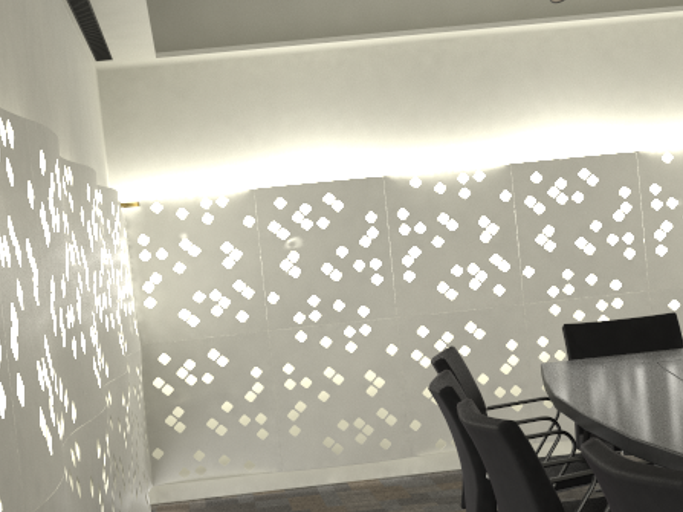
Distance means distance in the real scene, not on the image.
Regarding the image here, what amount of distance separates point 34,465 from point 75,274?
4.10 feet

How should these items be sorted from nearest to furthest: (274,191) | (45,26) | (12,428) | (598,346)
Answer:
(12,428) < (45,26) < (598,346) < (274,191)

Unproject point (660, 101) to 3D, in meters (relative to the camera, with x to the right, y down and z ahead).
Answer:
(1.51, -0.73, 6.53)

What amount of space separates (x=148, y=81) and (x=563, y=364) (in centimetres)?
271

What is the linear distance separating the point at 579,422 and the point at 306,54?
134 inches

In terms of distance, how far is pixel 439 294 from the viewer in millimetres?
6247

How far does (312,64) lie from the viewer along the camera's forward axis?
6.35 meters

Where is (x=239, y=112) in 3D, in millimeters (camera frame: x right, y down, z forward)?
(-476, -665, 6306)

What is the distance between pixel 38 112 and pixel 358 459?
3.20m

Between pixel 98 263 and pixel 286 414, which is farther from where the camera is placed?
pixel 286 414

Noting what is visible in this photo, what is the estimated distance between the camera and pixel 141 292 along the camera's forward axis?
241 inches

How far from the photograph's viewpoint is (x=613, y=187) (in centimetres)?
635

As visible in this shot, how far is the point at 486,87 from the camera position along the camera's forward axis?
21.1 feet

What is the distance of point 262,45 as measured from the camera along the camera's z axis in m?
6.09

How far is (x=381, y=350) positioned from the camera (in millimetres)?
6240

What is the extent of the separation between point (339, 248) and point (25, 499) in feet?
14.5

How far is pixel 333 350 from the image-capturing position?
245 inches

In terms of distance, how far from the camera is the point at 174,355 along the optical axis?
6117 mm

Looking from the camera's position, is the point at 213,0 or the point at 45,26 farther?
the point at 213,0

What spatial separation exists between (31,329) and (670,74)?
15.9 feet

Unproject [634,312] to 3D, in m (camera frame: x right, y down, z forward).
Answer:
(1.37, 0.27, 6.37)

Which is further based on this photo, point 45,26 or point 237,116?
point 237,116

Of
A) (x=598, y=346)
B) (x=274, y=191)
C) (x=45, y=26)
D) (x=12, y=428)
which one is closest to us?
(x=12, y=428)
